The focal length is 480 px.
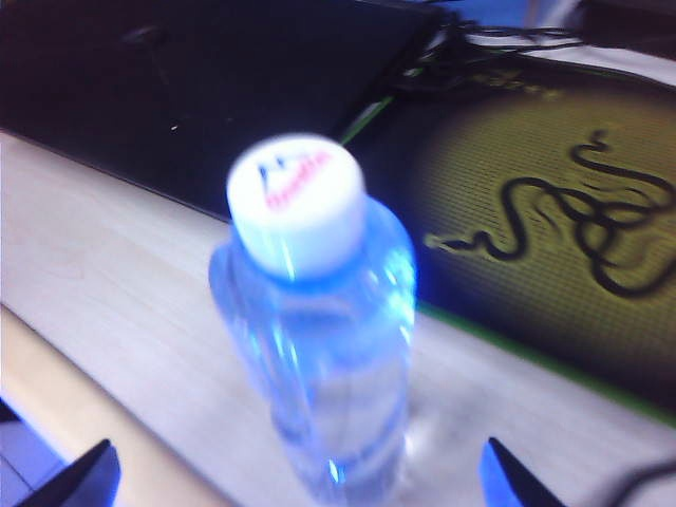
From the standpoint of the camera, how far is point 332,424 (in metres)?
0.15

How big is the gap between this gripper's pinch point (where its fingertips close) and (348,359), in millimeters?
39

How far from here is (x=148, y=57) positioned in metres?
0.34

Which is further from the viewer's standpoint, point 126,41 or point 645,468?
point 126,41

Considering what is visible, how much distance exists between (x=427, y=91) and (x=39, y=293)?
0.963ft

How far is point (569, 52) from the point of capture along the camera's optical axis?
36.1 cm

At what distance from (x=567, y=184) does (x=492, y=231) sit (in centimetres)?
5.8

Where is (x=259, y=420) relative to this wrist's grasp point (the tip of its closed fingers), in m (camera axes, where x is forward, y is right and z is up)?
(0.159, -0.036, -0.052)

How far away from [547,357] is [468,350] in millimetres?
75

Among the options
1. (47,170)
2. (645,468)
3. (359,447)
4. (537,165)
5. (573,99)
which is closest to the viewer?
(359,447)

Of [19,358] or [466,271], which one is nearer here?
[466,271]

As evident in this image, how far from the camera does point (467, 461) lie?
0.23m

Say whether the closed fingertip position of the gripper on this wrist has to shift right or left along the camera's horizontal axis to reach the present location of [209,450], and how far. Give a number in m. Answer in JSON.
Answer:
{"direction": "left", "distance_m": 0.060}

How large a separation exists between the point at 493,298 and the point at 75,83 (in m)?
0.30

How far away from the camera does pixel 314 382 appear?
0.14 meters

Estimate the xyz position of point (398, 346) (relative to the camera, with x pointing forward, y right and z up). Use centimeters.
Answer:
(14.7, 1.7, -2.9)

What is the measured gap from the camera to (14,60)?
35.1cm

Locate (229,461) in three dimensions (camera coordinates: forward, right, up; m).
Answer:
(0.242, -0.057, -0.105)

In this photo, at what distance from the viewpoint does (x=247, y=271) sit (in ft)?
0.39

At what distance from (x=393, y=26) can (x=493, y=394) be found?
260 millimetres

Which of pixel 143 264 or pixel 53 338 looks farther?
pixel 143 264

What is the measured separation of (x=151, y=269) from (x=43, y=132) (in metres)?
0.10

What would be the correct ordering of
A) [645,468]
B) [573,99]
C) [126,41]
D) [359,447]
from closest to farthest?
[359,447] < [645,468] < [573,99] < [126,41]

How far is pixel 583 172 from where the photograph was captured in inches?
10.75

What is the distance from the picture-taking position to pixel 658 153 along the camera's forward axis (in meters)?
0.28

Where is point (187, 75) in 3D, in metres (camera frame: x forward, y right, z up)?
(0.321, -0.104, 0.117)

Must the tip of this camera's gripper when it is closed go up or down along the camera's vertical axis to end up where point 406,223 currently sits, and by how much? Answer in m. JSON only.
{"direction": "up", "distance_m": 0.052}
